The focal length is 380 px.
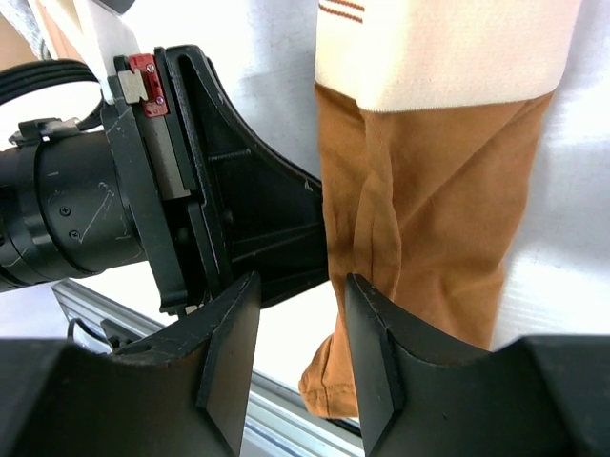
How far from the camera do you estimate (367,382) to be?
0.09 meters

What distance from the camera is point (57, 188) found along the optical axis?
130mm

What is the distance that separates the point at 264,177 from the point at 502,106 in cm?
8.5

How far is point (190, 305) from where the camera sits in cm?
13.5

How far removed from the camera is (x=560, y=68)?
0.380ft

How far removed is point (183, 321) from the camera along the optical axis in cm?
9.3

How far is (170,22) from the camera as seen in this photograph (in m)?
0.22

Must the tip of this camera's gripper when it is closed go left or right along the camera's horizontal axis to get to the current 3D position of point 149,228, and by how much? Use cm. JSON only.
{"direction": "left", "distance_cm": 4.8}

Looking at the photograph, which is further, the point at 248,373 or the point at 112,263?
the point at 112,263

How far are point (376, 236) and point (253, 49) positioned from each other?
0.12m

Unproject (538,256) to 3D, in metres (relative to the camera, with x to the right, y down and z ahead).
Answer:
(0.096, 0.012, 0.151)

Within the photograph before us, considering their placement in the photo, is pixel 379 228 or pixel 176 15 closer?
pixel 379 228

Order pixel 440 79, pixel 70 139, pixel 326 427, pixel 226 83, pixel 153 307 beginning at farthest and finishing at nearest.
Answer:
pixel 153 307 → pixel 326 427 → pixel 226 83 → pixel 70 139 → pixel 440 79

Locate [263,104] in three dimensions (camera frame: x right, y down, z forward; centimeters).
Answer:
(-2.2, -6.7, 20.5)

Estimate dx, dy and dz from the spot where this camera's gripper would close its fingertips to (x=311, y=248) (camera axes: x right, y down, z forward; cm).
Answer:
(0.6, -1.0, 0.5)

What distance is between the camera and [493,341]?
17.9 centimetres

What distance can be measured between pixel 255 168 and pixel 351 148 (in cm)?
3.7

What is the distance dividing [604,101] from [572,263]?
0.199 feet

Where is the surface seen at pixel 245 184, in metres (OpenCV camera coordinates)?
(-0.022, -0.016, 0.141)

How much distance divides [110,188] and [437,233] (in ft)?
0.41

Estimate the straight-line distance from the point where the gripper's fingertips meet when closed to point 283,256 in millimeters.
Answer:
9

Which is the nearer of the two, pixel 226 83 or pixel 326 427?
pixel 226 83

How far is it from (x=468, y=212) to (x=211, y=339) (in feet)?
0.37

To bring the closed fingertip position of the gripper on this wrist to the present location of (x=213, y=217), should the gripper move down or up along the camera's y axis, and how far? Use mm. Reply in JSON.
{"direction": "up", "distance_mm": 22}

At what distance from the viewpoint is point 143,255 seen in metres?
0.14

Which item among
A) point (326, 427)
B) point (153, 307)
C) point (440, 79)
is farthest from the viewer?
point (153, 307)

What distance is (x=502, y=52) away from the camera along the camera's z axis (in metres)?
0.11
